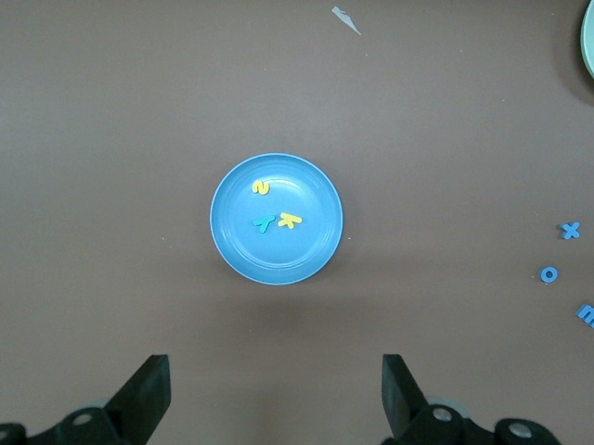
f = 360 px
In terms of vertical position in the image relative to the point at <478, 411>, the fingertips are further up.
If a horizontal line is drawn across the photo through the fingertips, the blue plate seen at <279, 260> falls above it.
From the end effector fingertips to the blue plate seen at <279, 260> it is 16 in.
